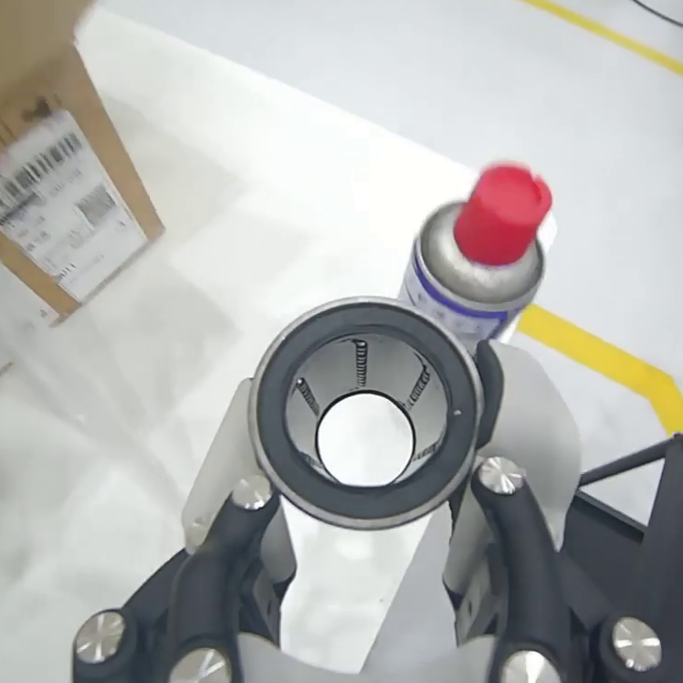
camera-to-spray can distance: 183 mm.
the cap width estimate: 30 mm.
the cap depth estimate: 167 mm.
